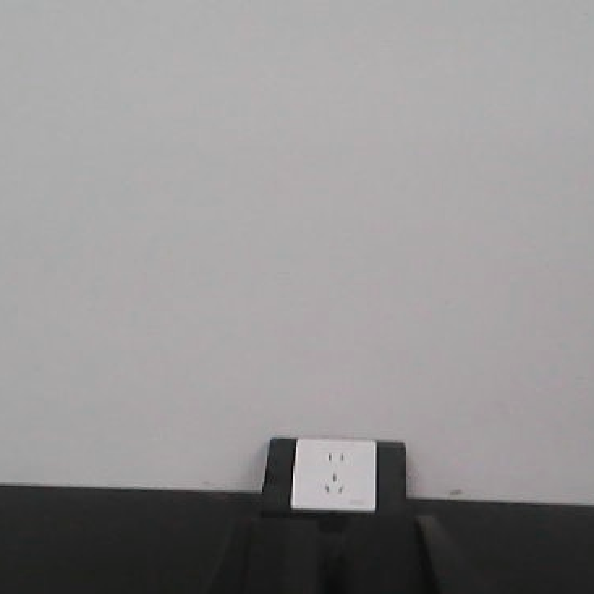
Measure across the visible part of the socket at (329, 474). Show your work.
Real span ≈ 8.5 cm
Endpoints: (294, 474), (376, 476)
Span in the image = √((376 - 294)² + (476 - 474)²) = 82 px
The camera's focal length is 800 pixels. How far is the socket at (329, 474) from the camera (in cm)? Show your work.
Distance from the camera = focal length · real span / span in the image = 800 · 8.5 / 82 = 82.9 cm
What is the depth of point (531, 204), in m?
0.787
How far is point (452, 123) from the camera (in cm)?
77.0
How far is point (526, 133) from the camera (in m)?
0.769
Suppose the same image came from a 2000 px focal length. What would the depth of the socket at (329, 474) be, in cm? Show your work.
Distance from the camera = focal length · real span / span in the image = 2000 · 8.5 / 82 = 207.3 cm
